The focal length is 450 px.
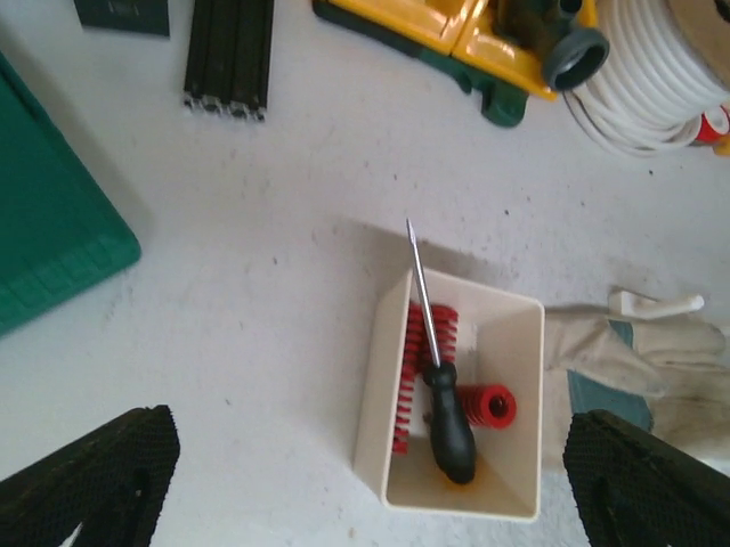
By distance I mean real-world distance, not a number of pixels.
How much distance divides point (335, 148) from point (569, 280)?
253 mm

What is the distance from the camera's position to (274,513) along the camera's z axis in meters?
0.291

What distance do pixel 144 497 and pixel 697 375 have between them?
0.507 meters

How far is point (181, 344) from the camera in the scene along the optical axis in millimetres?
294

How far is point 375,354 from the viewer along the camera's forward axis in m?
0.319

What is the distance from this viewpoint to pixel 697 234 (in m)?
0.515

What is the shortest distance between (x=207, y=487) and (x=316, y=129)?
27.8 centimetres

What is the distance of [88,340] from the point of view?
27.7 cm

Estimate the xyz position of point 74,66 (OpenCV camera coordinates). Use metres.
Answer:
(-0.212, -0.151, 0.312)

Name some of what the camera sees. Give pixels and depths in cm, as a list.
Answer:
- cream bin [508, 342]: 33.4 cm
- screwdriver [445, 410]: 29.9 cm
- shorter red spring [493, 406]: 31.7 cm

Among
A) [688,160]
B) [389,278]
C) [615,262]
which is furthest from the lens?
[688,160]

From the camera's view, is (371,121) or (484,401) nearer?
(484,401)

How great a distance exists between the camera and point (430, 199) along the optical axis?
0.392 metres

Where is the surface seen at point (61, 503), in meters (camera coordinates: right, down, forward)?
(-0.043, 0.031, 0.061)

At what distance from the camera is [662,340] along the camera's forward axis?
1.423 feet

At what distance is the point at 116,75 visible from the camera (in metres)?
0.321

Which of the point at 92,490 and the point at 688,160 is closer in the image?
the point at 92,490

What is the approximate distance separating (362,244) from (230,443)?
0.173 metres
